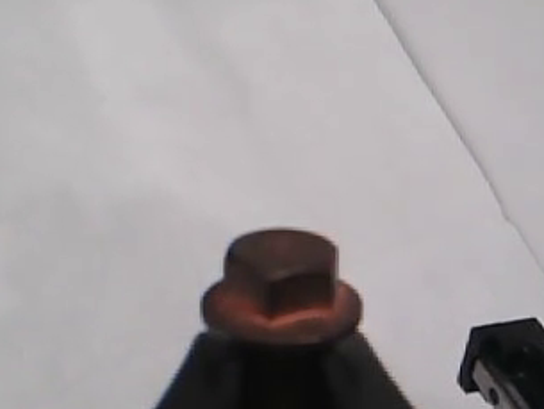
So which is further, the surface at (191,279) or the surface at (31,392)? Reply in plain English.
Probably the surface at (191,279).

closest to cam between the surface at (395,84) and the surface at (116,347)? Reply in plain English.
The surface at (116,347) is nearer.

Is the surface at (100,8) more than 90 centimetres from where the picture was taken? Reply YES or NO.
NO

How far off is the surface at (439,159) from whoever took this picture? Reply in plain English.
75.4 centimetres, roughly.

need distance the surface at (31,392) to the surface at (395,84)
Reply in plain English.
I'd say 45.3 centimetres.

